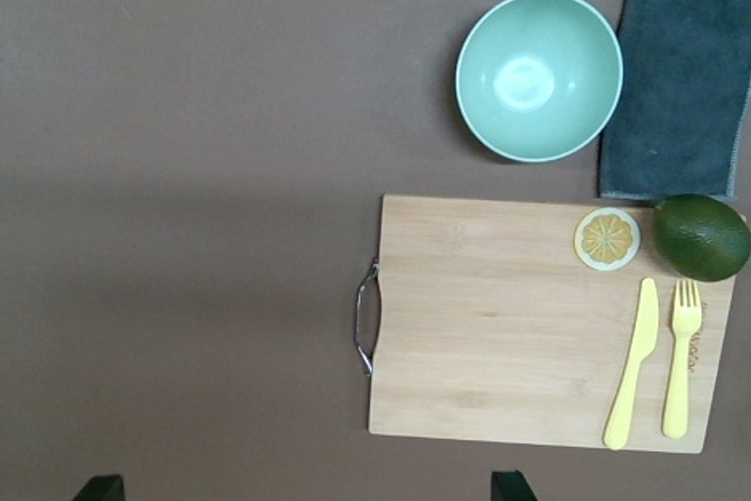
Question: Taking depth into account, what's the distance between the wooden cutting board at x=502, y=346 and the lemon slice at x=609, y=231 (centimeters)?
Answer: About 14.4 cm

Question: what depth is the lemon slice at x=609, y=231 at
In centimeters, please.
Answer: About 55.9 cm

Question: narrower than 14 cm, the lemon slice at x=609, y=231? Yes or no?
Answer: Yes

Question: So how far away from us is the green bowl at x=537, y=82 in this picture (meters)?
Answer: About 0.540 m

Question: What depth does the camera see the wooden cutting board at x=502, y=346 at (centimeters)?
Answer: About 58.8 cm

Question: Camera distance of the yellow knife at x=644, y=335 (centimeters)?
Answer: About 58.0 cm

